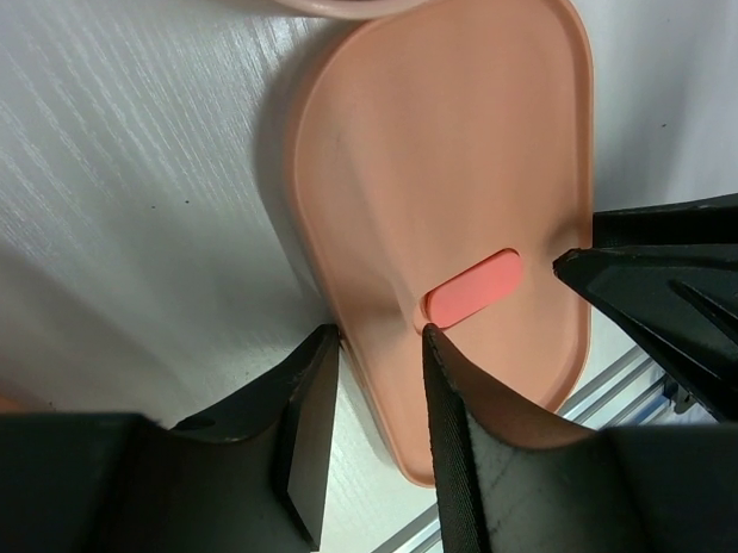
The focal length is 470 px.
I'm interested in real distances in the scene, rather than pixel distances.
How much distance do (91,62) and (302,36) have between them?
0.150 feet

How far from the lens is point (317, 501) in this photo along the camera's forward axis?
0.318 feet

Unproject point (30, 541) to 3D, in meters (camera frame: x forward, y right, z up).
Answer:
(0.030, -0.022, -0.017)

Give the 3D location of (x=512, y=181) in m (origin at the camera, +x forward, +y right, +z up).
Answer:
(0.157, 0.049, 0.032)

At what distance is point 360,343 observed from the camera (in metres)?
0.153

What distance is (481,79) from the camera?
0.135m

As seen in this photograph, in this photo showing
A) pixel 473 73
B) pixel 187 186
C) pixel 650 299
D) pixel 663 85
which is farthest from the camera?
pixel 663 85

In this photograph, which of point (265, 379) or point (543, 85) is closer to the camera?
point (265, 379)

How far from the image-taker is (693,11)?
0.171 metres

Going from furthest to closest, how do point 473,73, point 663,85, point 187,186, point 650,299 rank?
point 663,85
point 650,299
point 473,73
point 187,186

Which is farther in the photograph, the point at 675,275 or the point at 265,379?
the point at 675,275

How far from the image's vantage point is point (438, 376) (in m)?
0.101

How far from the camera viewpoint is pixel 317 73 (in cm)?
11.1

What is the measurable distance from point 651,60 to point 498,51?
78mm

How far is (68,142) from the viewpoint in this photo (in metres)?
0.097

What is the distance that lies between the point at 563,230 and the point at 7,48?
6.80 inches

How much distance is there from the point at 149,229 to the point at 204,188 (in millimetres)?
16

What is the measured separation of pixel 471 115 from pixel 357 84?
3.9 centimetres

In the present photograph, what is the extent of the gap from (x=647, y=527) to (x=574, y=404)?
250 mm

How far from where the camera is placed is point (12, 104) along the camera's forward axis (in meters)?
0.091

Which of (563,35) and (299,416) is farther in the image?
(563,35)

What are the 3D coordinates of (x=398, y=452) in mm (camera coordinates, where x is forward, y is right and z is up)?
(185, 12, -70)

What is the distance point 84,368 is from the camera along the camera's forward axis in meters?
0.118
